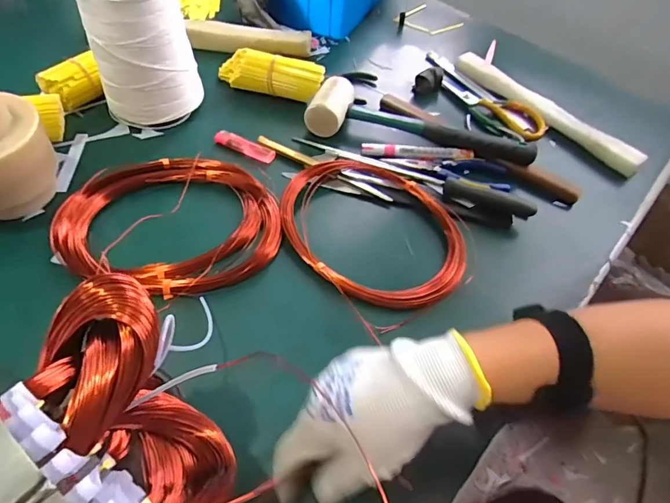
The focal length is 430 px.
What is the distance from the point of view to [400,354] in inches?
10.85

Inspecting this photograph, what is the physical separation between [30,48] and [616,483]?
1.621m

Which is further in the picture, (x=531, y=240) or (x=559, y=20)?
(x=559, y=20)

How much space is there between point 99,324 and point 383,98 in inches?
19.23

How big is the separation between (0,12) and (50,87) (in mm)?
395

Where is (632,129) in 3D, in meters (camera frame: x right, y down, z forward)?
(0.504, -0.207, 0.734)

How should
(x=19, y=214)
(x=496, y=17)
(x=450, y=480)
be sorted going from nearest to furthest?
1. (x=450, y=480)
2. (x=19, y=214)
3. (x=496, y=17)

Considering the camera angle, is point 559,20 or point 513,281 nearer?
point 513,281

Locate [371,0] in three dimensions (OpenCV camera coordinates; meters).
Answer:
(0.067, -0.455, 0.787)

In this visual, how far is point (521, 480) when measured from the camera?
1.076 meters

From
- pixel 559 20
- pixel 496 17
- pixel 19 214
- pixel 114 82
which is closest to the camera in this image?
pixel 19 214

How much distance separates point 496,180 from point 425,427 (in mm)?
383

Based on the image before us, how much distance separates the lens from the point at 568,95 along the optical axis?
87.1 cm

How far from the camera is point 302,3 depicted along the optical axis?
27.10 inches

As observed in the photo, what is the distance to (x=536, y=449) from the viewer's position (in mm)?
1114

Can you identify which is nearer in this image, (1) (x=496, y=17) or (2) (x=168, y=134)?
(2) (x=168, y=134)

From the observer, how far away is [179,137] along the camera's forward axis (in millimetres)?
557

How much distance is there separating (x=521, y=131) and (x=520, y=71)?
491 mm

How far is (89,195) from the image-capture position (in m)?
0.436

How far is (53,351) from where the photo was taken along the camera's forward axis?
0.736ft

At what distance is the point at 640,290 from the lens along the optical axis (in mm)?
864

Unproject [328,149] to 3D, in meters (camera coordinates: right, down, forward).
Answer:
(-0.008, -0.128, 0.546)

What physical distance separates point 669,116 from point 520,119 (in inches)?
9.14
